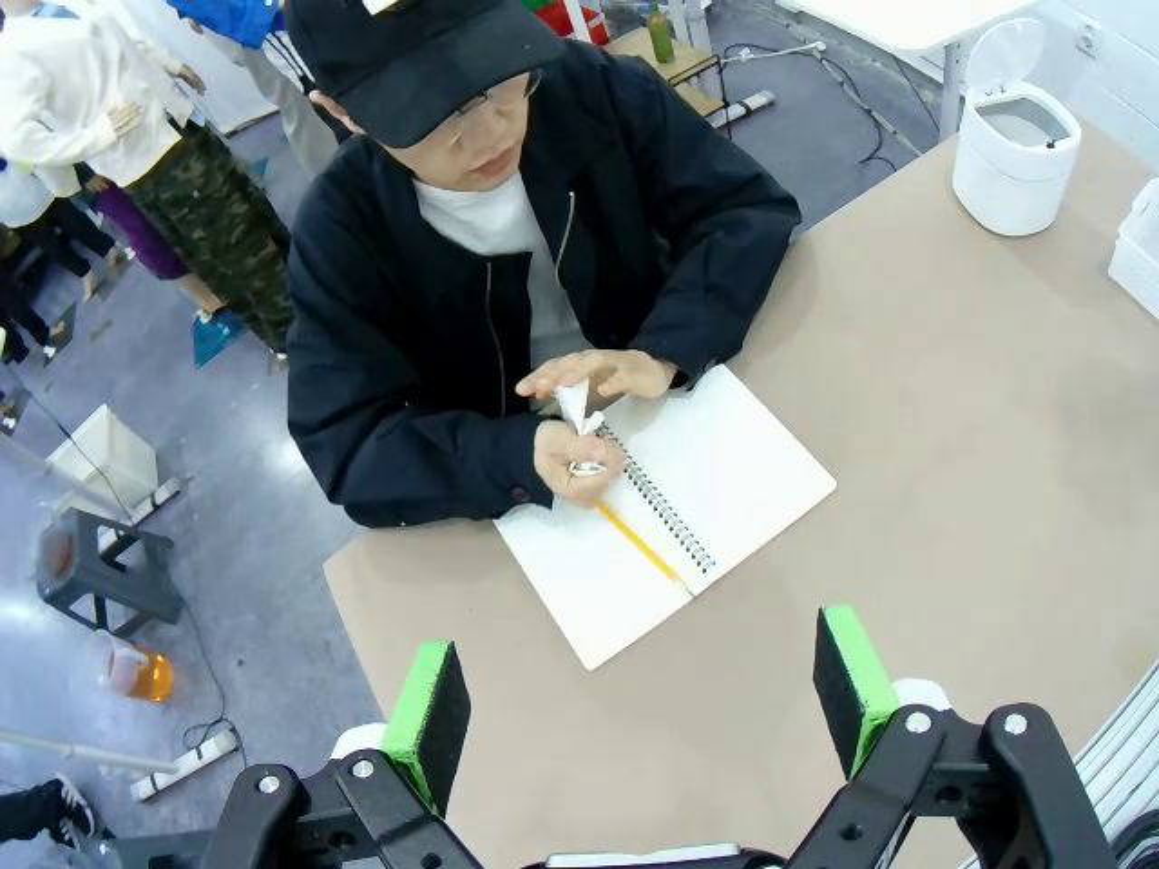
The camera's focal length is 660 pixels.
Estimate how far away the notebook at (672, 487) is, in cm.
62.8
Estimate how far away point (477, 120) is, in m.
0.41
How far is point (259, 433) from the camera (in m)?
2.01
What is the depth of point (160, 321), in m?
2.52
